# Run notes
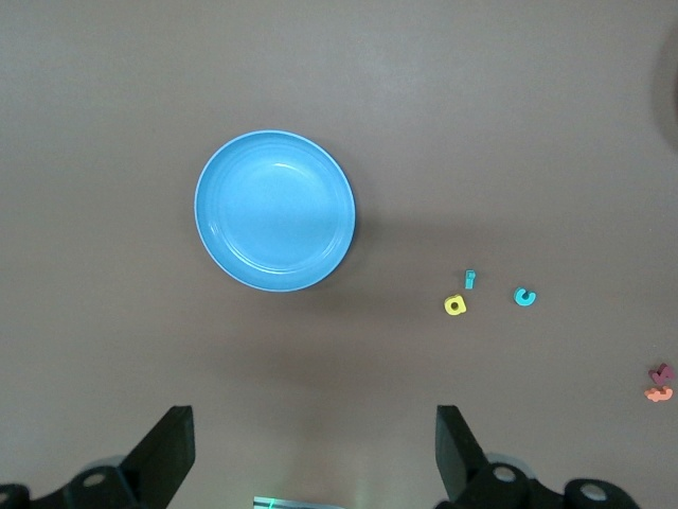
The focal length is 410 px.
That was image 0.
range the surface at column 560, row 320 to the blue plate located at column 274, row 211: 39.9 cm
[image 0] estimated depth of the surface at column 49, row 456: 67.0 cm
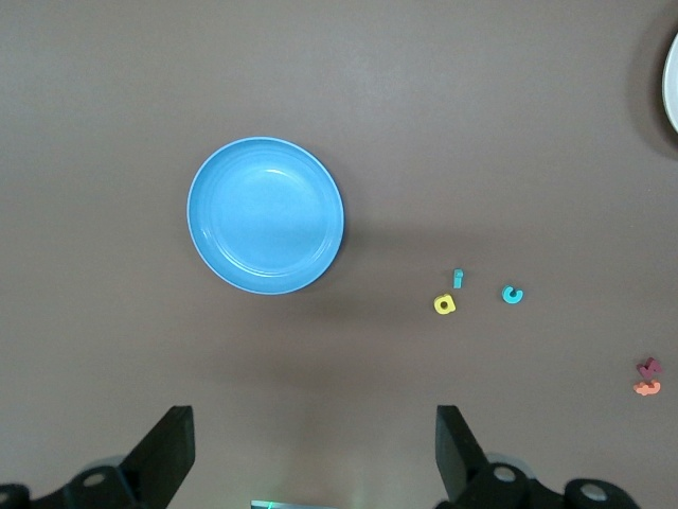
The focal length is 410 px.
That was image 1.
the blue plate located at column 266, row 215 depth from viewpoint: 53.1 cm
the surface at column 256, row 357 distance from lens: 59.4 cm
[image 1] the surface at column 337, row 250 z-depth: 51.9 cm
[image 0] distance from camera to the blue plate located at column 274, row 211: 51.9 cm
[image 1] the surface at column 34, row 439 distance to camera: 66.1 cm
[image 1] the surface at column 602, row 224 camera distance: 51.0 cm
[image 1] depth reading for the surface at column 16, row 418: 65.2 cm
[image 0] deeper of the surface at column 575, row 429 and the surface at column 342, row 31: The surface at column 575, row 429
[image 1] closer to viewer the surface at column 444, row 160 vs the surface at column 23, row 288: The surface at column 444, row 160
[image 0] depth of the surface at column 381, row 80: 47.1 cm
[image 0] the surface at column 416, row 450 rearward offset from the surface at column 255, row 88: 12.9 cm
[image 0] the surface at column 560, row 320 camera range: 53.7 cm
